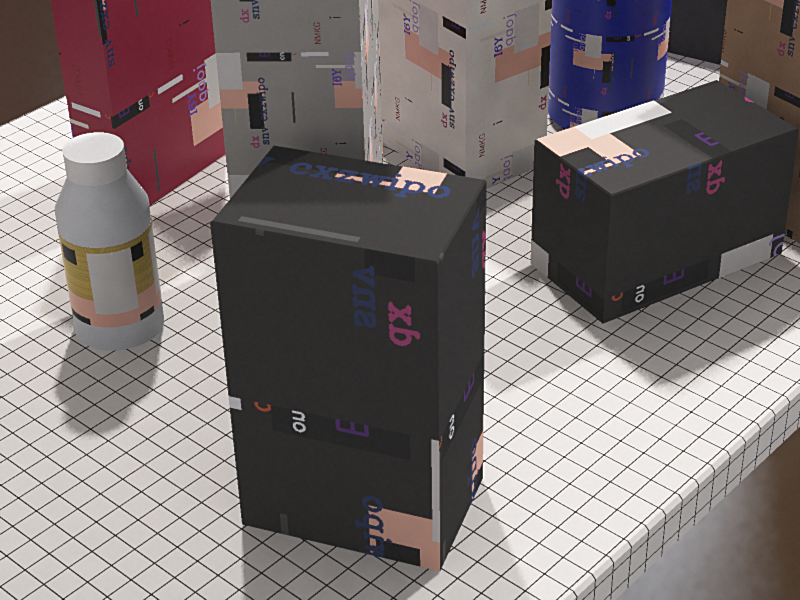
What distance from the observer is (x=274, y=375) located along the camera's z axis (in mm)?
668

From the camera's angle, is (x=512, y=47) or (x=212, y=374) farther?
(x=512, y=47)

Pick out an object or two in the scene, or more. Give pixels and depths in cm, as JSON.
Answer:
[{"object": "bottle", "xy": [107, 246], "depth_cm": 80.0}]

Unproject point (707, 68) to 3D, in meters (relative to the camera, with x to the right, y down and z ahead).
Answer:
(0.206, -0.155, 1.078)

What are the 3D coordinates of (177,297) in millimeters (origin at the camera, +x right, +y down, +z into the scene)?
(-121, -1, 874)

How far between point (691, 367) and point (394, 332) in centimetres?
23.7

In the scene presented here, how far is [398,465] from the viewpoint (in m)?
0.673

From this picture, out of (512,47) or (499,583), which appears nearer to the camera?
(499,583)

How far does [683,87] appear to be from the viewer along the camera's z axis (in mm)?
1057

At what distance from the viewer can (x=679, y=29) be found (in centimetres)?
108.5

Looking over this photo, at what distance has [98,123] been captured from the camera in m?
0.907

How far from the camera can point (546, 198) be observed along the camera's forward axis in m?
0.855

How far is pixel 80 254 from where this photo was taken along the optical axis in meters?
0.804

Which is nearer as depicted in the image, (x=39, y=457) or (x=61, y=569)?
(x=61, y=569)

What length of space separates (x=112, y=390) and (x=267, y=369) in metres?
0.169

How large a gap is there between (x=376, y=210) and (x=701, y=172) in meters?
0.252

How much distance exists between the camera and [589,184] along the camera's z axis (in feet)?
2.670

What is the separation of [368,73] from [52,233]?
279mm
